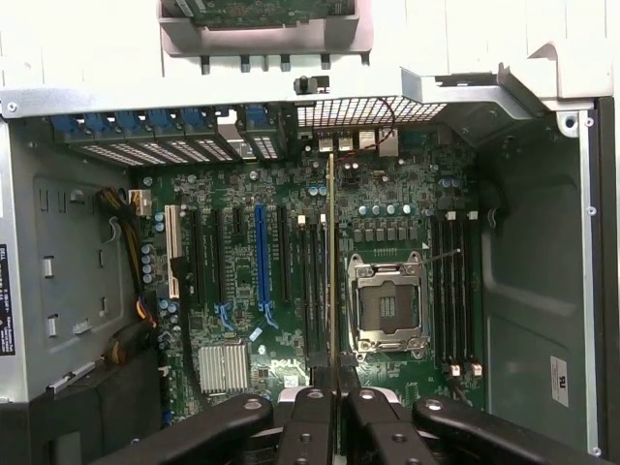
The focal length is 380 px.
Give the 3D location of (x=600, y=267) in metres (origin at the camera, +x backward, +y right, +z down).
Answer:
(-0.213, 0.165, 0.017)

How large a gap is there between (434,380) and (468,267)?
11.4 centimetres

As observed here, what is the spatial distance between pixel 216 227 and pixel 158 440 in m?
0.280

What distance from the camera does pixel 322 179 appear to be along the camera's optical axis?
363 millimetres

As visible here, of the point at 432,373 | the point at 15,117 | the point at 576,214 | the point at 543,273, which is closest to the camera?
the point at 15,117

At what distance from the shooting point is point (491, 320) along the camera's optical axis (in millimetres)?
353

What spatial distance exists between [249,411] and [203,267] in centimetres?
28.1

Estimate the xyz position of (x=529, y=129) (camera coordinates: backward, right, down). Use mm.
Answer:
(-250, 146, -71)

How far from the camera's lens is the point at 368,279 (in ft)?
1.180

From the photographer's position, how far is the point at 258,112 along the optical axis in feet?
0.792

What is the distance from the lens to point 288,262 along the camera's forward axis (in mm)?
357

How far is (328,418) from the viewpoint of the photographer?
0.314 ft

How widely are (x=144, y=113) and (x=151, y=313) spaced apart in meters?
0.184

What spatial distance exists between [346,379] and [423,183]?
0.270 m

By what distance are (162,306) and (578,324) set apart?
331 millimetres

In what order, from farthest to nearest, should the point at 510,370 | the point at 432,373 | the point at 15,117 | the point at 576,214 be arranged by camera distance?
the point at 432,373 → the point at 510,370 → the point at 576,214 → the point at 15,117

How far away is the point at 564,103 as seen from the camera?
213 millimetres

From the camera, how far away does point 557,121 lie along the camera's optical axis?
214 millimetres

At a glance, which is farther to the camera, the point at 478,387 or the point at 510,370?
the point at 478,387

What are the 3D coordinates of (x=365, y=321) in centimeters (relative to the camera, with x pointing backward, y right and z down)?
(-36.3, 5.4, 8.0)

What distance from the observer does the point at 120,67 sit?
376mm

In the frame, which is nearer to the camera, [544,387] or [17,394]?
[17,394]

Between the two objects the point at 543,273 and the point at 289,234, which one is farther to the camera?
the point at 289,234
